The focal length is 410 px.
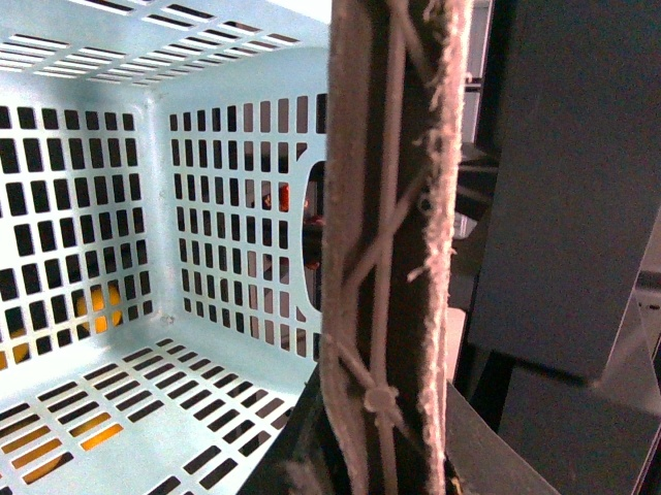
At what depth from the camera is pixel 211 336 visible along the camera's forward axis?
14.51 inches

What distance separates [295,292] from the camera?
31.6 cm

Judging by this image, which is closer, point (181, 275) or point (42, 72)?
point (42, 72)

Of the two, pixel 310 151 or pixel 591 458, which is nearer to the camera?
pixel 591 458

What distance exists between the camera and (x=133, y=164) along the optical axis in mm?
333

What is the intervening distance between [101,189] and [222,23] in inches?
7.11

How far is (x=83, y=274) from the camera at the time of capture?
1.037 ft

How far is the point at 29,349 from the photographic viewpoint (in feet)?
0.96

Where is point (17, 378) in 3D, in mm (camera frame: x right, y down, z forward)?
(-221, 89, 288)

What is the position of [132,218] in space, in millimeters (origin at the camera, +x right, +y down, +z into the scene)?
(-165, -29, 342)

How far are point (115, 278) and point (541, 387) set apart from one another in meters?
0.34

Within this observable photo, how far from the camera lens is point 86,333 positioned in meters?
0.33

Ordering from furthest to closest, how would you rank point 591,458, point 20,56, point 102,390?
point 102,390 > point 20,56 > point 591,458

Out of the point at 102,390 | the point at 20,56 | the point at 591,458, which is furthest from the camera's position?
the point at 102,390

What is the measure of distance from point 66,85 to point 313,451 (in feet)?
1.01

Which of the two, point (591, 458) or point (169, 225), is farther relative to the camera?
point (169, 225)

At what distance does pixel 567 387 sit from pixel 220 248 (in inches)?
12.05

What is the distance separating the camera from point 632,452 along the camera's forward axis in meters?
0.06

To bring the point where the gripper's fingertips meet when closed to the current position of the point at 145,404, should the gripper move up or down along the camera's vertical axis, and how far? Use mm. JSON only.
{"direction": "down", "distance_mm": 87}

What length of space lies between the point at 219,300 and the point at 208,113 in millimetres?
156

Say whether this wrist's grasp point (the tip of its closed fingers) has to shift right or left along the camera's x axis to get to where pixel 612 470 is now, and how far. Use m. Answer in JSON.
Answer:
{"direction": "right", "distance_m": 0.034}

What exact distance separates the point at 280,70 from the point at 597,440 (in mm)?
259

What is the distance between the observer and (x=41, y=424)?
26.6 cm

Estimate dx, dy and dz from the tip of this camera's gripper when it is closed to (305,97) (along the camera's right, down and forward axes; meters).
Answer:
(-0.025, -0.121, 0.162)

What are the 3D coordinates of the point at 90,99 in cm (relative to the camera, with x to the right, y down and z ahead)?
(-17.2, -11.0, 29.2)

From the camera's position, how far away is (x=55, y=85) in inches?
10.68

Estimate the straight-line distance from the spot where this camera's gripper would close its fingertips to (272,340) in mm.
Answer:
250
